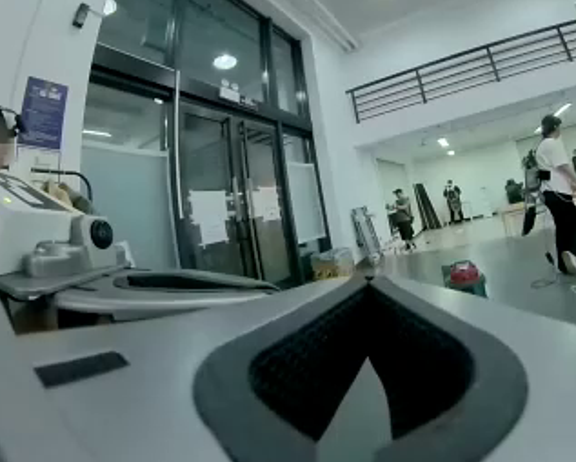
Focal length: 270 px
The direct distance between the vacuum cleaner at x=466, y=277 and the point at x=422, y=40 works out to 5.13 m.
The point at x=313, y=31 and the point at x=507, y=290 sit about 5.43 m from each other.
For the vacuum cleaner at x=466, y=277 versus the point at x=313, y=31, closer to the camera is the vacuum cleaner at x=466, y=277.
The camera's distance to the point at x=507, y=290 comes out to 2.20 m.
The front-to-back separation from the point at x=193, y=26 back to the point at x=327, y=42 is 2.09 m.
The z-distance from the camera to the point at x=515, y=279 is 2.34 m.
